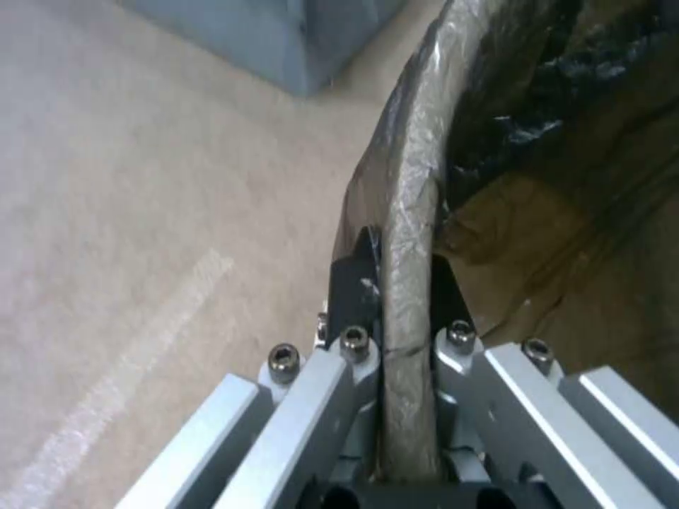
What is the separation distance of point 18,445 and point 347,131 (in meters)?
0.589

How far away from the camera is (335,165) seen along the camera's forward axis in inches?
25.04

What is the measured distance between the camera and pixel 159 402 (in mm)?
409

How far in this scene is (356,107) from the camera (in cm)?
72.4

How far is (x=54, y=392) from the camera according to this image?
0.408 metres

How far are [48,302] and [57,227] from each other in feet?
0.355

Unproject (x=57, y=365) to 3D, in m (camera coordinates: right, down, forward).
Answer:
(-0.346, 0.096, 0.424)

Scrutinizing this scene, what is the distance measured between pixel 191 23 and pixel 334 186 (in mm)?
477

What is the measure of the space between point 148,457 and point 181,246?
0.760 feet

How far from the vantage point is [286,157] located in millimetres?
640

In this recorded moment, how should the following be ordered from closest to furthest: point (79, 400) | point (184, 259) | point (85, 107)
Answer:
point (79, 400) → point (184, 259) → point (85, 107)

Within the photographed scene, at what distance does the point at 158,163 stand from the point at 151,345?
280mm

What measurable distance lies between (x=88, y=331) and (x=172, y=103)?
1.300 ft

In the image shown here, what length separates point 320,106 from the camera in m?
0.720

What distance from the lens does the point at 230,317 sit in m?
0.472

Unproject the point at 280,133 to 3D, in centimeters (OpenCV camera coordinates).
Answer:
(-11.3, -18.5, 67.2)

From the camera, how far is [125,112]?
67.5cm

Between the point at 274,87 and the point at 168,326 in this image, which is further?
the point at 274,87

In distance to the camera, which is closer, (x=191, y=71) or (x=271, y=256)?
(x=271, y=256)

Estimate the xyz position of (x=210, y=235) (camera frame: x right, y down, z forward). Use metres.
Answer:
(-0.199, -0.030, 0.539)

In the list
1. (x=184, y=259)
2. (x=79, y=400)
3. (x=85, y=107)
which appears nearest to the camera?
(x=79, y=400)

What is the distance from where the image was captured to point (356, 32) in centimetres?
60.9

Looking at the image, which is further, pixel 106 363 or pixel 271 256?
pixel 271 256
